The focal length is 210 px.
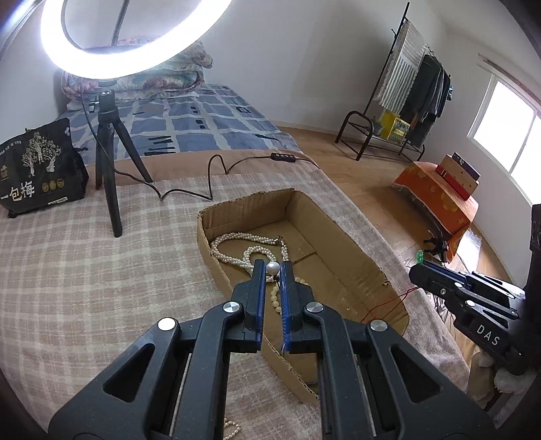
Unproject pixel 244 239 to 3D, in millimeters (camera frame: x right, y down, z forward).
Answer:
(-37, 36, 296)

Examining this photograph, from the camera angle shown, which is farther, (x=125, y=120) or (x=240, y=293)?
(x=125, y=120)

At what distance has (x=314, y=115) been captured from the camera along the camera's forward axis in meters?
1.810

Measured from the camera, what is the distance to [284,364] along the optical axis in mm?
140

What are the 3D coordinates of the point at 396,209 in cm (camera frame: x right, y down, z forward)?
(87.0, -2.9, 126.1)

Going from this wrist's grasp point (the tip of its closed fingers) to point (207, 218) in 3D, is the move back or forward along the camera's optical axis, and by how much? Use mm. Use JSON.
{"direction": "forward", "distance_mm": 123}

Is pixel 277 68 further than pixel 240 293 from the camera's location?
Yes

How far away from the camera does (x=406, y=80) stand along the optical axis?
136.5 centimetres

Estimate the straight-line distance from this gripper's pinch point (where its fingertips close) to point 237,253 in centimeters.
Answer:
15.3

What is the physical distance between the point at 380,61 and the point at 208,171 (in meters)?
2.298

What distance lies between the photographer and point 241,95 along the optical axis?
1.404 metres

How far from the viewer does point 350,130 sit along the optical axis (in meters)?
2.020

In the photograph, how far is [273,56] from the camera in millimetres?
1252

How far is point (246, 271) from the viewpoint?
25.6 cm

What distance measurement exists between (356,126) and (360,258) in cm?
174.0

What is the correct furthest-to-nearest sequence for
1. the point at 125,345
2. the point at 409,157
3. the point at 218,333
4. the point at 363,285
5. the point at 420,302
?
the point at 409,157 > the point at 420,302 > the point at 363,285 > the point at 125,345 > the point at 218,333

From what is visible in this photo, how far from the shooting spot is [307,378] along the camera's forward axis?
17.3cm

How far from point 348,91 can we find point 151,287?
2.202m

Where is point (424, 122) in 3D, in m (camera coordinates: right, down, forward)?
(1.686, -1.008, 1.676)

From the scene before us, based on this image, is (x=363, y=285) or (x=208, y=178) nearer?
(x=363, y=285)

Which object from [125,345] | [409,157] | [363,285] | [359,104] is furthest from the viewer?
[409,157]

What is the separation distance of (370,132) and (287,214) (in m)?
1.573

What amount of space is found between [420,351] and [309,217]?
30.4 cm

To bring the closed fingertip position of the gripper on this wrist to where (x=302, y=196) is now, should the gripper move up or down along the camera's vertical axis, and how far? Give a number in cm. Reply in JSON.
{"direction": "up", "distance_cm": 6.1}

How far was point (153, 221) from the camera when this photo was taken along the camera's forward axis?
0.280 meters

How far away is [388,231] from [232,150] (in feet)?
3.143

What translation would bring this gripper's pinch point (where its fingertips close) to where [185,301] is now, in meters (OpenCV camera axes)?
(-0.099, 0.067, 0.082)
